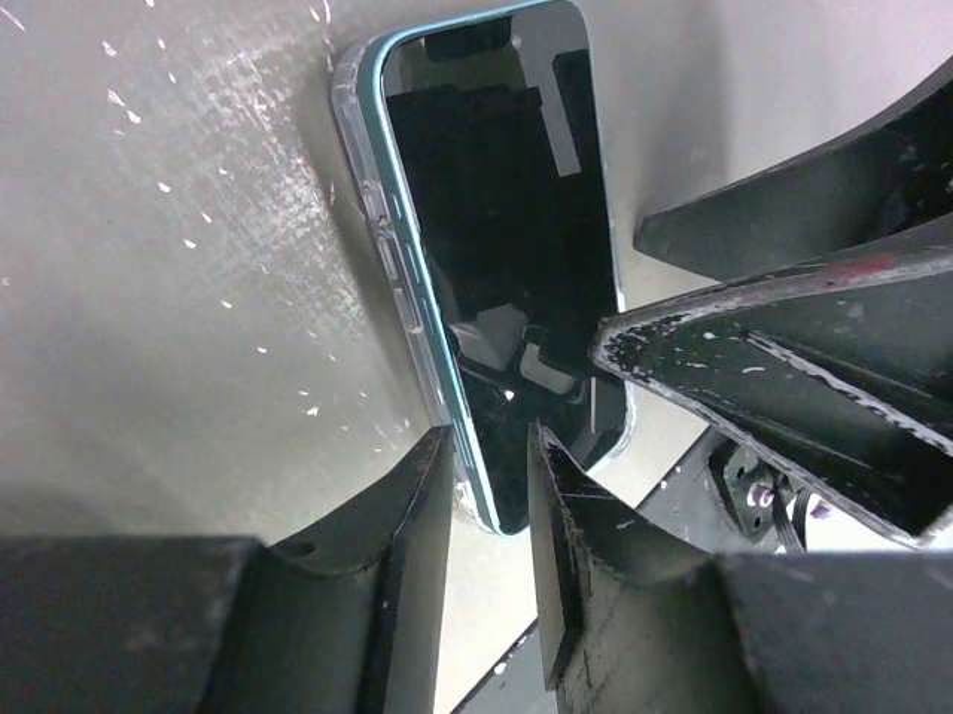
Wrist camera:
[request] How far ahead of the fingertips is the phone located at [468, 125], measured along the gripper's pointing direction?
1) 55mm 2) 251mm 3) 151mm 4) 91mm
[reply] 1
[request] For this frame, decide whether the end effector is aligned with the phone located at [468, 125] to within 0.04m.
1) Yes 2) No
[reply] 2
